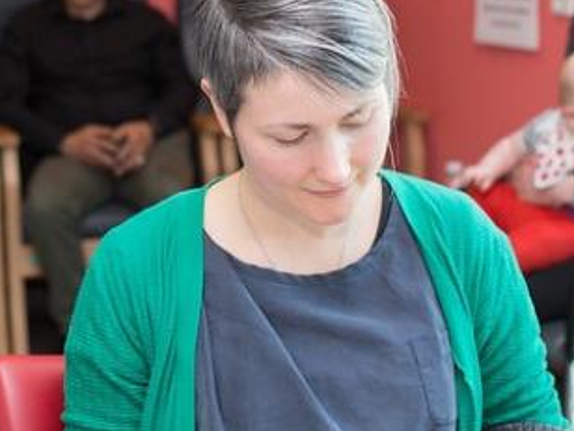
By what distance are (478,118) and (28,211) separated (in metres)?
1.30

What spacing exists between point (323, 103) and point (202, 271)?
0.79 feet

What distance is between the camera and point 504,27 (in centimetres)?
512

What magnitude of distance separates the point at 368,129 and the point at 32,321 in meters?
3.87

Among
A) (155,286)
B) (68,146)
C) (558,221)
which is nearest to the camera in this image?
(155,286)

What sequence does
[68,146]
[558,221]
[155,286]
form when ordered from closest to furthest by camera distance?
[155,286] < [558,221] < [68,146]

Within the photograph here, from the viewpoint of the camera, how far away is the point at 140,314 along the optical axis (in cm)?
196

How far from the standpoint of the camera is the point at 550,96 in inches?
194

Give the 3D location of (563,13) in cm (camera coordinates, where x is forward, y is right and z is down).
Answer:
(482, 71, -51)

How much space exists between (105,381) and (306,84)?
14.7 inches

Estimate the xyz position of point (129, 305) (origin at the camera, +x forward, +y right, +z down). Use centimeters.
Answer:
(196, -16, 9)

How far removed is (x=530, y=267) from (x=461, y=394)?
1833 mm

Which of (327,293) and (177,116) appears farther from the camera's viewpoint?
(177,116)

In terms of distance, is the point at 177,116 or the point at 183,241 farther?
the point at 177,116

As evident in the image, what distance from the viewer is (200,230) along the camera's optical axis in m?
2.01

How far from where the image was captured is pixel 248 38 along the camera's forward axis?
1.89m

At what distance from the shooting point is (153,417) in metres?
1.95

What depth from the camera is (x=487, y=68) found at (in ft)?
17.3

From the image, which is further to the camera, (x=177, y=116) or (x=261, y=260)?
(x=177, y=116)

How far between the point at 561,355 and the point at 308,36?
6.40ft

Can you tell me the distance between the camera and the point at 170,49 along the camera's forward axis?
5332 mm

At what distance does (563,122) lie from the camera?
156 inches

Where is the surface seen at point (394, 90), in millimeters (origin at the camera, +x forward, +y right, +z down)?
(1962, 111, -130)
